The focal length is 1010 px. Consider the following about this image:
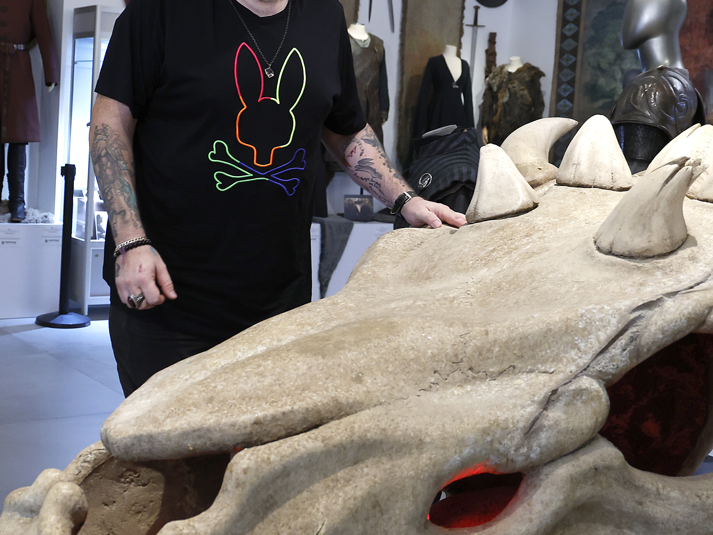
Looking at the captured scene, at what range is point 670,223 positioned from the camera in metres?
1.35

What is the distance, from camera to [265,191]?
2.21m

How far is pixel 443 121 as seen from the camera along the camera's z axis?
373 inches

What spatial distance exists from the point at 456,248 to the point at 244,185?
2.37 feet

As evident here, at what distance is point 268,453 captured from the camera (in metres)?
1.04

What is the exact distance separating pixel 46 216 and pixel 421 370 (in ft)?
21.1

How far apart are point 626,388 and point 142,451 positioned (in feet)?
2.79

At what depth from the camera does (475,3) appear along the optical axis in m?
10.5

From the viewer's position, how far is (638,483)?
1242mm

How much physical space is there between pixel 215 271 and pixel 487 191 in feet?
2.48

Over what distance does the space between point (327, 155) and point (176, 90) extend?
6304mm

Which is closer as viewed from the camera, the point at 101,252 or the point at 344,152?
the point at 344,152

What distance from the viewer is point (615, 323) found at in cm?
126

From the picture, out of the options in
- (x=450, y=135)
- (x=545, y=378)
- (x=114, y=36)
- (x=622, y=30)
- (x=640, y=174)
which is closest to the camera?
(x=545, y=378)

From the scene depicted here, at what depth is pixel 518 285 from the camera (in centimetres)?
141

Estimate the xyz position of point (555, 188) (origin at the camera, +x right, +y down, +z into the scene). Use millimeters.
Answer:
(336, -135, 1739)

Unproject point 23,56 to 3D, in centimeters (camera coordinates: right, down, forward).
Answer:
(-236, -150, 699)

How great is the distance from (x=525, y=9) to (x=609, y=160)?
9.47 meters

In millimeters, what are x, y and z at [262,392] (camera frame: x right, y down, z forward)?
(-104, 138, 1108)

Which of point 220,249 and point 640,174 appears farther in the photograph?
point 220,249

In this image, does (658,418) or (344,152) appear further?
(344,152)

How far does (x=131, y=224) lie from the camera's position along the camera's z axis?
1.98 meters

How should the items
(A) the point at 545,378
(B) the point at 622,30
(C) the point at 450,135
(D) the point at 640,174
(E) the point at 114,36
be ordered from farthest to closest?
(B) the point at 622,30
(C) the point at 450,135
(E) the point at 114,36
(D) the point at 640,174
(A) the point at 545,378
